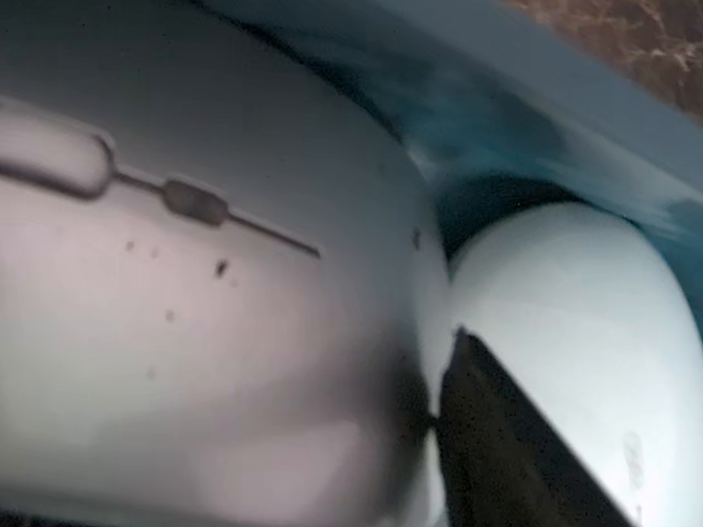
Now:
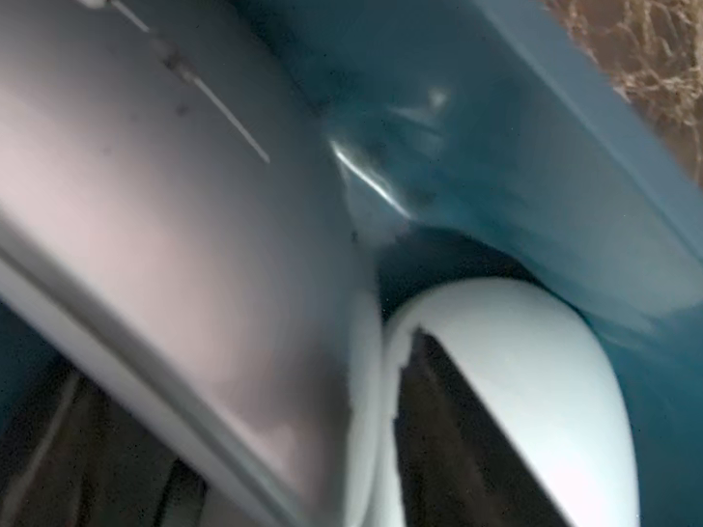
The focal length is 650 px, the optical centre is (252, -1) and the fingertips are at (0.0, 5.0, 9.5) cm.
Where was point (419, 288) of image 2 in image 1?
[485, 228]
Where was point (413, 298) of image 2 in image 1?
[473, 238]
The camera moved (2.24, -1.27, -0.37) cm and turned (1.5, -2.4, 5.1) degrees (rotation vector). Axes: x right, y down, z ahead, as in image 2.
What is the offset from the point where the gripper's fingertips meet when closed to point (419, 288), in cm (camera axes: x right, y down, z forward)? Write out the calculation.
Match in image 1: (485, 228)
Lens distortion: small
Corrected for the turn = (485, 228) rotated by (-1.5, 2.4, -5.1) degrees = (539, 228)
Disparity in x = 539 − 419 = 120 px
Pixels from centre = 539 − 252 = 287 px
Depth = (focal length × move right − pixels from centre × move ahead) ÷ disparity = (650 × 2.24 − 287 × (-0.37)) ÷ 120 = (1456 − (-106.19)) ÷ 120 = 1562.19 ÷ 120 = 13.0 cm
Right of the camera ≈ 3.4 cm
Down from the camera ≈ 5.4 cm
Offset = (right, down, depth) − fingertips = (3.4, 5.4, 13.0) − (0.0, 5.0, 9.5) = (3.4, 0.4, 3.5) cm
Between the fingers? no
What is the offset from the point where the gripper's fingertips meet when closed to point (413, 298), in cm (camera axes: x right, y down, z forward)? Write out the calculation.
Match in image 1: (473, 238)
Lens distortion: small
Corrected for the turn = (473, 238) rotated by (-1.5, 2.4, -5.1) degrees = (528, 239)
Disparity in x = 528 − 413 = 115 px
Pixels from centre = 528 − 252 = 276 px
Depth = (focal length × move right − pixels from centre × move ahead) ÷ disparity = (650 × 2.24 − 276 × (-0.37)) ÷ 115 = (1456 − (-102.12)) ÷ 115 = 1558.12 ÷ 115 = 13.5 cm
Right of the camera ≈ 3.4 cm
Down from the camera ≈ 5.9 cm
Offset = (right, down, depth) − fingertips = (3.4, 5.9, 13.5) − (0.0, 5.0, 9.5) = (3.4, 0.9, 4.0) cm
Between the fingers? no
